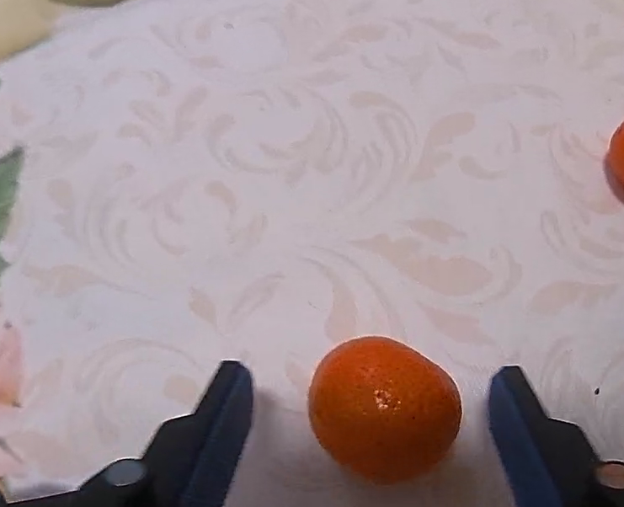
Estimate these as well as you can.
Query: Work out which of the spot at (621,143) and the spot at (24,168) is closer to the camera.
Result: The spot at (621,143).
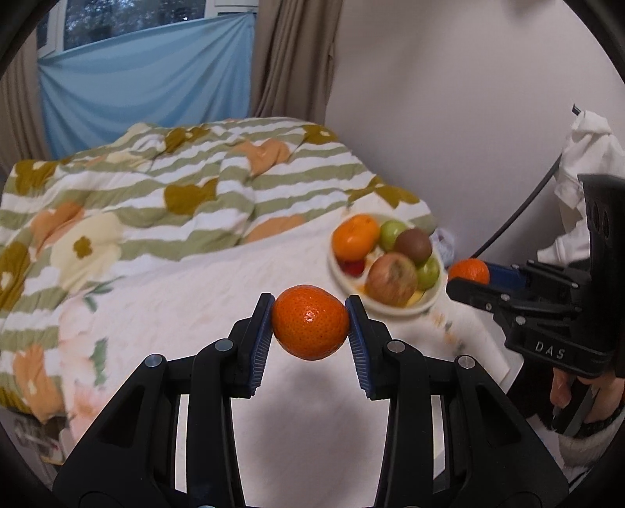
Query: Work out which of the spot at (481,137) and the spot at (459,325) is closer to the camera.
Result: The spot at (459,325).
